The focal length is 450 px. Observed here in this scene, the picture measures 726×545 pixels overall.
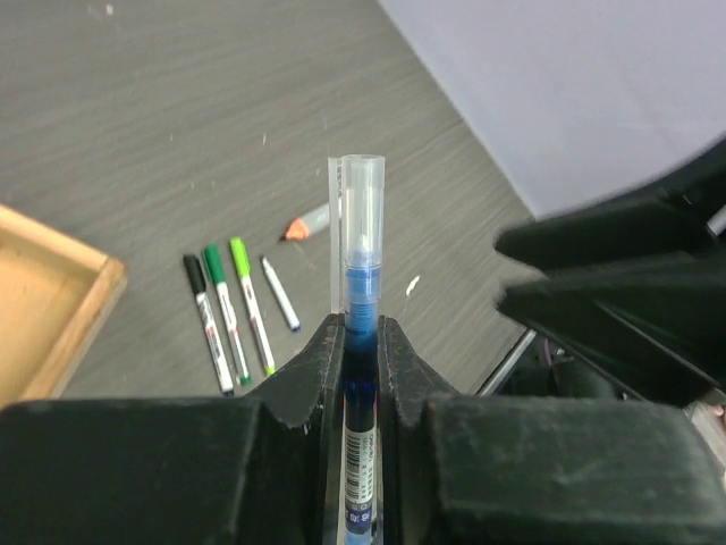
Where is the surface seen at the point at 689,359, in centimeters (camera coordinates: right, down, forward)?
(11.9, 3.1, 16.1)

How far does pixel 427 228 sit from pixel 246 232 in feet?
0.79

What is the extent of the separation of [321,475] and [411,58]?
2.372ft

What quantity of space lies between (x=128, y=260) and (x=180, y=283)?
0.163 ft

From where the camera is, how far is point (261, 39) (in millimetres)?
565

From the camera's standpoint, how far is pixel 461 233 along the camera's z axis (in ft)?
2.03

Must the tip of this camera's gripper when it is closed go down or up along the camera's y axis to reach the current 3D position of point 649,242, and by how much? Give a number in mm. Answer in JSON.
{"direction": "up", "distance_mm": 31}

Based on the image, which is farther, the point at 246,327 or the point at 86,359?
the point at 246,327

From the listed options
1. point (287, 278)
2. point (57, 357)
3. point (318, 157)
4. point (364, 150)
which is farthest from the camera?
point (364, 150)

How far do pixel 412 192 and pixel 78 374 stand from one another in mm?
428

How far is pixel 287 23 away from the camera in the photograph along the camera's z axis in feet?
1.95

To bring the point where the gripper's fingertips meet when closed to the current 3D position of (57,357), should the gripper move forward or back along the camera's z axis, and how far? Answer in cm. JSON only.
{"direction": "forward", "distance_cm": 16.5}

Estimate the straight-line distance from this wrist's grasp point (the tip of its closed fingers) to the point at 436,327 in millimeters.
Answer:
410

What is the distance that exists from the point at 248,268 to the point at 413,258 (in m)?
0.21

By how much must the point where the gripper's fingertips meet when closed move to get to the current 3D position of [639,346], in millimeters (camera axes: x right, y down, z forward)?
(109, 11, 22)

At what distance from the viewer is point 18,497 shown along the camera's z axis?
0.03 m

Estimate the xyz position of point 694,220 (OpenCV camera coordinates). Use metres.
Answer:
(0.142, -0.023, 0.188)

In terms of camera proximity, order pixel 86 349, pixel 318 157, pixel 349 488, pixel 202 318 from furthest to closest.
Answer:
pixel 318 157 > pixel 202 318 > pixel 86 349 > pixel 349 488

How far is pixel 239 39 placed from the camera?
549mm

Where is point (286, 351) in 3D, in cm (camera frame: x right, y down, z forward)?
(-7.8, 7.8, 44.9)

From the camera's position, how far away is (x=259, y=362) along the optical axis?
43.3 cm

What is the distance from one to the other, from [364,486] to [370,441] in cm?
1.9

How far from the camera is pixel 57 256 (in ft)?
1.13

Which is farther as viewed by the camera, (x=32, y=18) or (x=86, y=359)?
(x=32, y=18)

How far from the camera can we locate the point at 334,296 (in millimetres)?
490

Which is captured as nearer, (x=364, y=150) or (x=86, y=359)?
(x=86, y=359)

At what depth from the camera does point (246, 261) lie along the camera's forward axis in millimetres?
452
